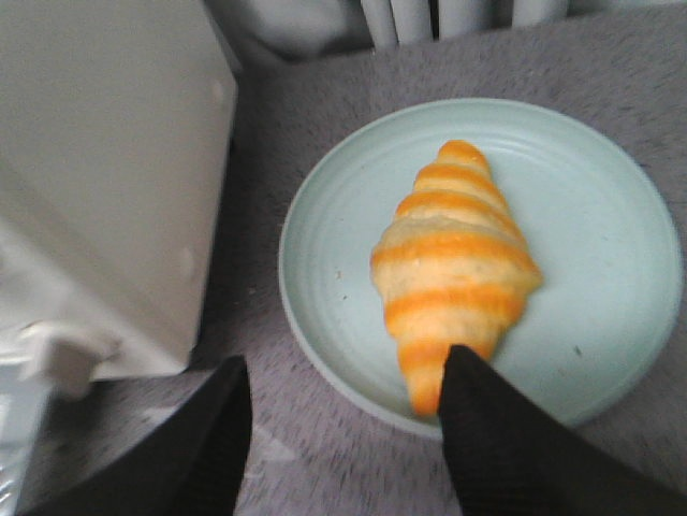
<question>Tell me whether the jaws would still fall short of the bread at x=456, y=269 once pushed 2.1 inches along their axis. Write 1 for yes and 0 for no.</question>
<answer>1</answer>
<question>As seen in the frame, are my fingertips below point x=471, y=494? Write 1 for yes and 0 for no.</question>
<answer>0.</answer>
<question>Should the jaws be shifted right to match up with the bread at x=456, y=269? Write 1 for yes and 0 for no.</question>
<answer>1</answer>
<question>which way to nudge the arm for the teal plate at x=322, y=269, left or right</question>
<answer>Left.</answer>
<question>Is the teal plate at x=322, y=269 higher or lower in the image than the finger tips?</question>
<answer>Higher.</answer>
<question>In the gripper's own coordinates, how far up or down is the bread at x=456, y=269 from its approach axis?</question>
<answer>1.0 inches down.</answer>
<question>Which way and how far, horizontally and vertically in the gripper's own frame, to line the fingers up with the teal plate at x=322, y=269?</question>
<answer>0.5 inches to the left and 1.9 inches down.</answer>
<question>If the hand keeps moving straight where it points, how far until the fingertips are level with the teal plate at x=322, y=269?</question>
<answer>7.2 inches.</answer>
